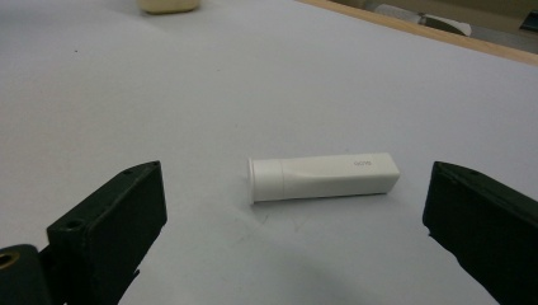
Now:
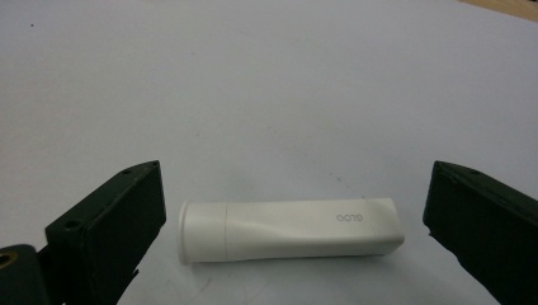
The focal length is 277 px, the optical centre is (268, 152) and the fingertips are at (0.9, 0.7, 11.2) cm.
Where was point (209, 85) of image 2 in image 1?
[237, 92]
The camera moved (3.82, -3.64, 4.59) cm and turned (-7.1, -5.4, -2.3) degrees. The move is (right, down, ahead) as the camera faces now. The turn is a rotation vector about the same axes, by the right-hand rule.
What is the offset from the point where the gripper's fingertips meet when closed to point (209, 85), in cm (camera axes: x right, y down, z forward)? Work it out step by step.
Same point in image 1: (237, 92)
Lens distortion: small
Corrected for the turn = (237, 92) rotated by (7.1, 5.4, 2.3) degrees = (266, 55)
Parallax in x = 266 − 209 = 57 px
Pixels from centre = 266 − 268 = -2 px
Depth = (focal length × move right − pixels from centre × move ahead) ÷ parallax = (277 × 3.82 − (-2) × 4.59) ÷ 57 = (1058.14 − (-9.18)) ÷ 57 = 1067.32 ÷ 57 = 18.7 cm
Right of the camera = (x − centre x) × depth ÷ focal length = (209 − 268) × 18.7 ÷ 277 = -4.0 cm
Down from the camera = (y − centre y) × depth ÷ focal length = (85 − 152) × 18.7 ÷ 277 = -4.5 cm
From the fingertips = (right, down, depth) − fingertips = (-4.0, -4.5, 18.7) − (0.9, 0.7, 11.2) = (-4.9, -5.2, 7.5) cm
Between the fingers? no
